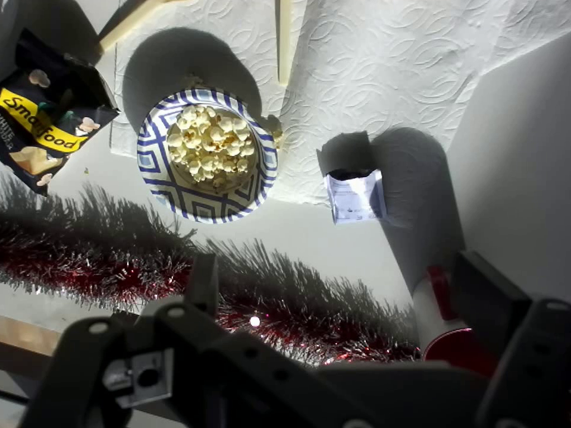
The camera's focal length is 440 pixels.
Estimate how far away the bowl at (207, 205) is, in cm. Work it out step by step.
Physical span ≈ 14.8 cm
Edge pixels: (159, 103), (252, 211)
Span in the image = √((252 − 159)² + (211 − 103)²) = 143 px
Distance = focal length × physical span / span in the image = 440 × 14.8 / 143 = 45.5 cm
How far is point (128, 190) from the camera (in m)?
0.542
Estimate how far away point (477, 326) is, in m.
0.143
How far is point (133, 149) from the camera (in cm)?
51.3
